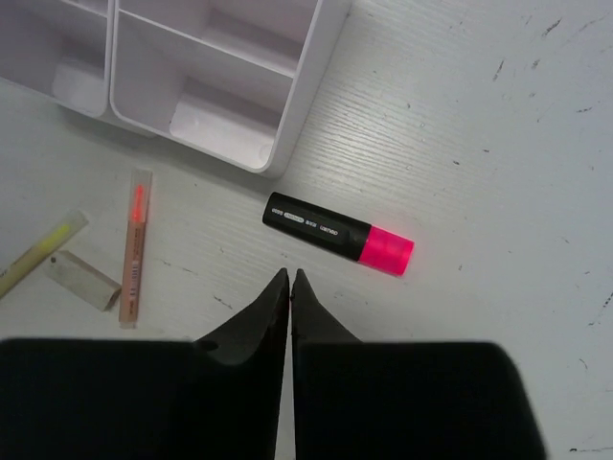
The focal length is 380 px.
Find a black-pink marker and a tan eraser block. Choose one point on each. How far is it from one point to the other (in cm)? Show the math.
Black-pink marker: at (351, 239), depth ≈ 25.4 cm
Tan eraser block: at (73, 273), depth ≈ 27.6 cm
Gap in the image plane ≈ 20.6 cm
Depth gap = 27.6 - 25.4 = 2.2 cm
Straight-line distance = √(gap in the image plane² + depth gap²) = √(20.6² + 2.2²) = 20.7 cm
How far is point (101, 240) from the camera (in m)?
0.282
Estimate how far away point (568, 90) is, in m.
0.254
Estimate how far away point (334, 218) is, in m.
0.258
